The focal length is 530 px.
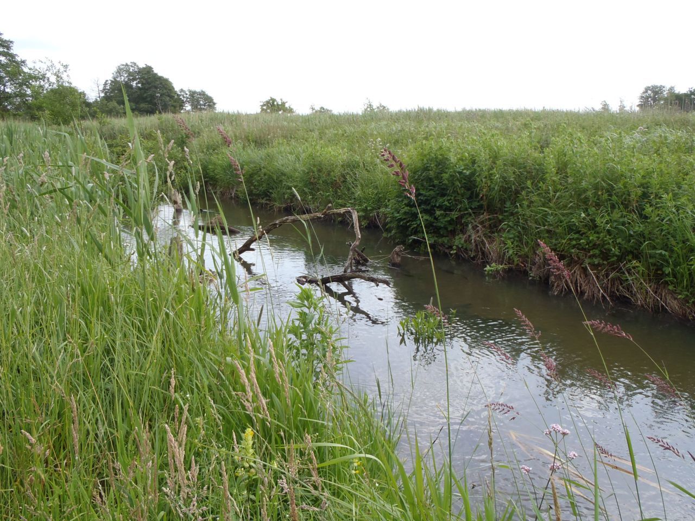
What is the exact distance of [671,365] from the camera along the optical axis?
4477 millimetres

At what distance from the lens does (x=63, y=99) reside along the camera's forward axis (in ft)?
66.9

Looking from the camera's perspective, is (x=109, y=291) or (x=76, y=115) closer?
(x=109, y=291)

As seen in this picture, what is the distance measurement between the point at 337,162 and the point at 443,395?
7.94 metres

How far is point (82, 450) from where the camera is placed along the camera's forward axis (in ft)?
5.88

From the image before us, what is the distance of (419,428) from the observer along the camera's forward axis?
3398mm

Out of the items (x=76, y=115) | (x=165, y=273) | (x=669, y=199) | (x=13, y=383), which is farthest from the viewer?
(x=76, y=115)

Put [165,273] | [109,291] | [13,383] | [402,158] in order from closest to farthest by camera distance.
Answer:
1. [13,383]
2. [109,291]
3. [165,273]
4. [402,158]

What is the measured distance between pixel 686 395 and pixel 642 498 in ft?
4.72

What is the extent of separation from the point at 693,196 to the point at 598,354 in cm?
222

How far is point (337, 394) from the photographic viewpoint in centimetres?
241

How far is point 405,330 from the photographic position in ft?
16.5

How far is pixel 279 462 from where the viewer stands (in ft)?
5.94

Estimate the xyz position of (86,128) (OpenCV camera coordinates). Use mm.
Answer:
(-8309, -4184, 16688)

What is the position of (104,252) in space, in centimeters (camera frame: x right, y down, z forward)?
(-131, -4, 282)

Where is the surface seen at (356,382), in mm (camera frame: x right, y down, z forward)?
(67, 914, 3936)

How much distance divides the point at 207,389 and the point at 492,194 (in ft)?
20.0

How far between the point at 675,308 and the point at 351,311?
11.1ft

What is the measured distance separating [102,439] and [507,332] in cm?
413

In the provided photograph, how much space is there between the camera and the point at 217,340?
8.50ft

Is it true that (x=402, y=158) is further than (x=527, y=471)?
Yes

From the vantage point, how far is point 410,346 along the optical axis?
480 cm

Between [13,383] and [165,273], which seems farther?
[165,273]
